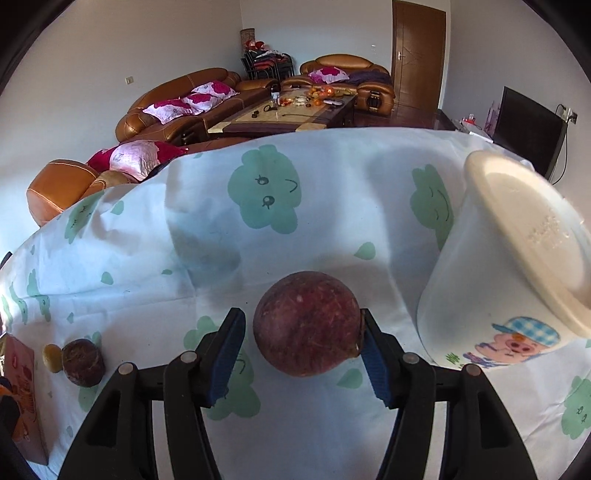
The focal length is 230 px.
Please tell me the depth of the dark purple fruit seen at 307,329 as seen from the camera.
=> 8.9cm
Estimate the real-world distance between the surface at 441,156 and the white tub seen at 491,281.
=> 14.9cm
